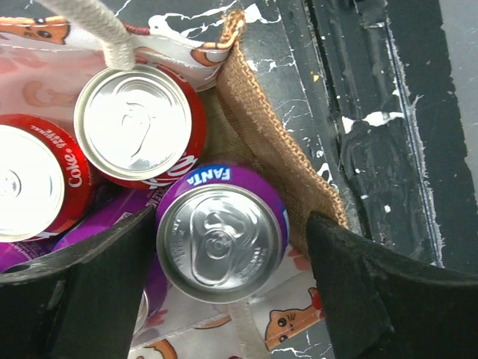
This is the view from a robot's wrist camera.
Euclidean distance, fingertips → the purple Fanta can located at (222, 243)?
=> 1 inch
